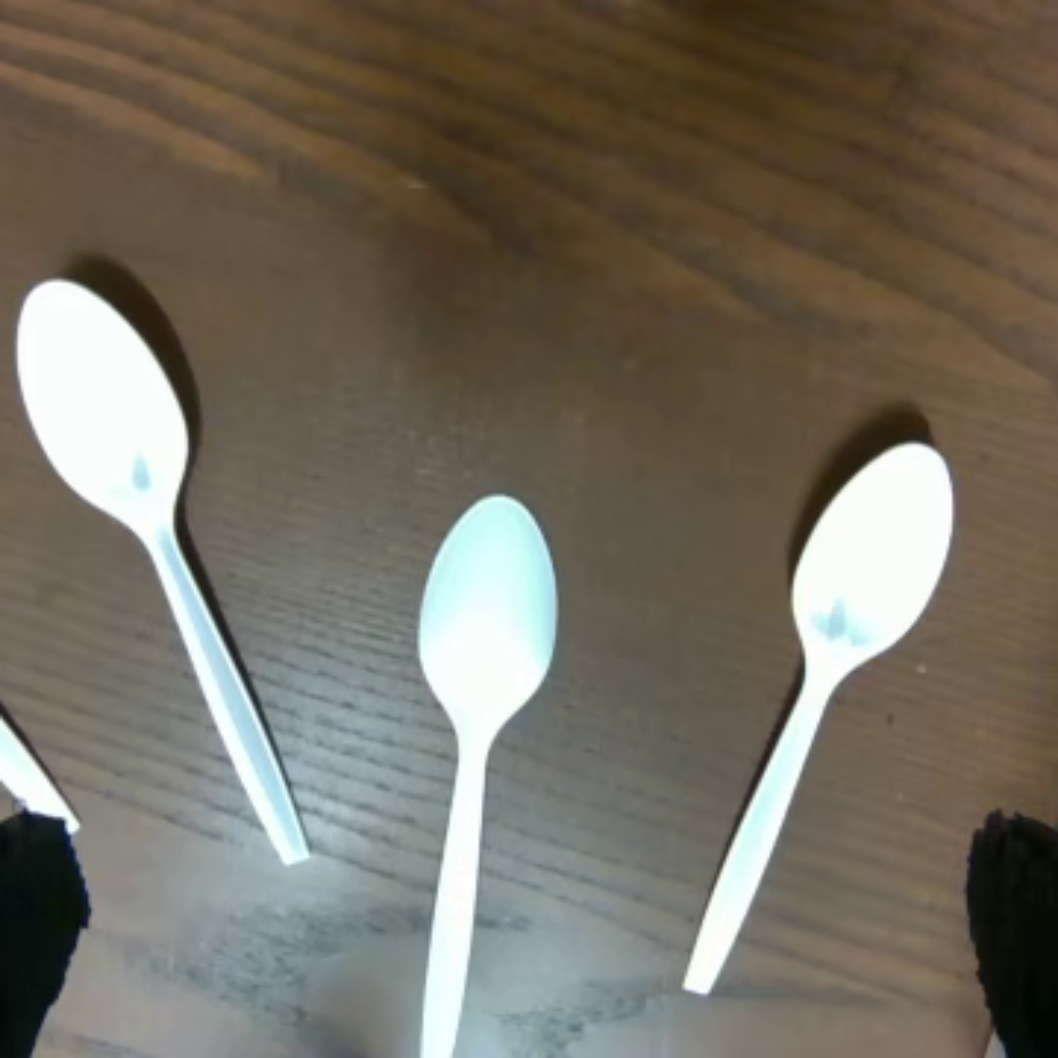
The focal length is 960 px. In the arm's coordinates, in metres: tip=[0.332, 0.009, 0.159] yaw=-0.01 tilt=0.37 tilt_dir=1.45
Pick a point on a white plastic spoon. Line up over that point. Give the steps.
White plastic spoon: at (489, 606)
Where the gripper would land: (481, 603)
Gap right in the image: about 0.002 m
Gap up in the image: about -0.001 m
Image right, in the arm's axes = (cos(yaw), sin(yaw)) = (cos(-0.01), sin(-0.01)) = (1.000, -0.010)
Image up, in the arm's axes = (-sin(yaw), cos(yaw)) = (0.010, 1.000)
Move = gap right * image right + gap up * image up = 0.002 * (1.000, -0.010) + (-0.001) * (0.010, 1.000) = (0.002, -0.001) m
Goal = tip + move = (0.332, 0.009) + (0.002, -0.001) = (0.334, 0.008) m
Distance to move = sqrt(0.002^2 + (-0.001)^2) = 0.002 m
Already lined up (within 0.02 m)? 0.002 < 0.02, so yes
